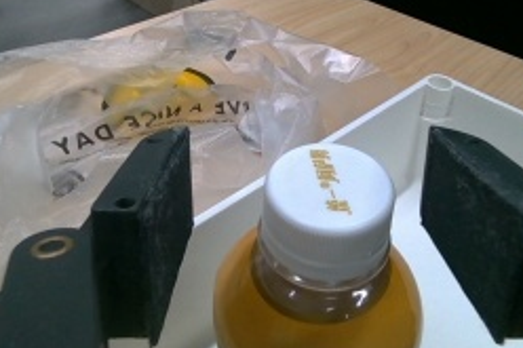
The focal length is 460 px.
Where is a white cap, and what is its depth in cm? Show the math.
Position in the image: (330, 184)
Edges: (320, 279), (334, 144)
Apparent span = √((334 - 320)² + (279 - 144)²) = 136 px
True span ≈ 2.6 cm
Distance = focal length × true span / apparent span = 460 × 2.6 / 136 = 8.8 cm
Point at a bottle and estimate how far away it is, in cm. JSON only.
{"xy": [317, 298], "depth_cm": 10.4}
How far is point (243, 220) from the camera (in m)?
0.225
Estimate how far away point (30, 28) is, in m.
1.809
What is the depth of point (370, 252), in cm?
8.0
